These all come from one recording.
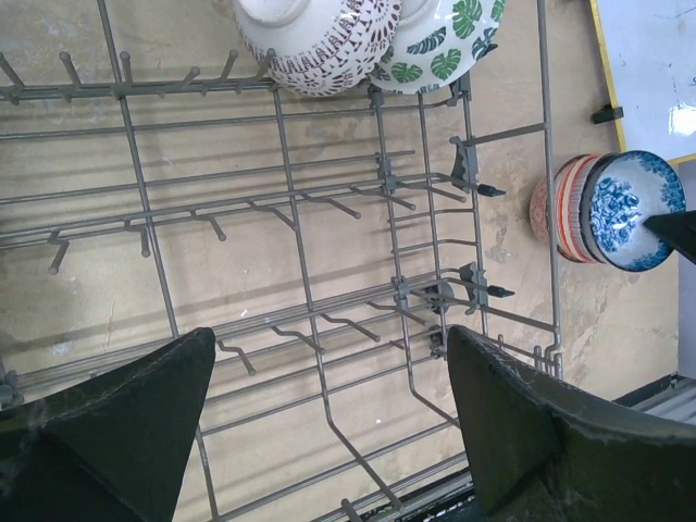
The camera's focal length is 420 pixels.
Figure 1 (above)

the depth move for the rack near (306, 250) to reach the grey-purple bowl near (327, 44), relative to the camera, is closer
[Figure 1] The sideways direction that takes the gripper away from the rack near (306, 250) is right.
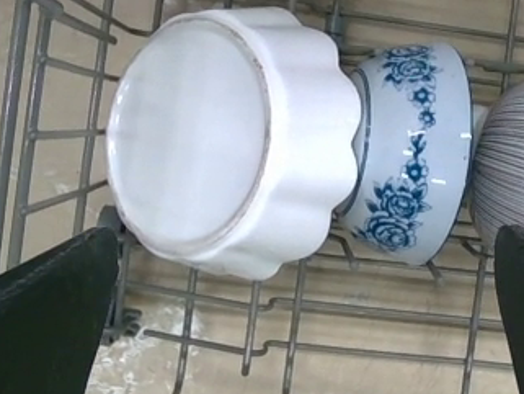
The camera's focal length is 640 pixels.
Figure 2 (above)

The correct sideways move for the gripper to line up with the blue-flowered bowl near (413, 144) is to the right.
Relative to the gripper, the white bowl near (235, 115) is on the left.
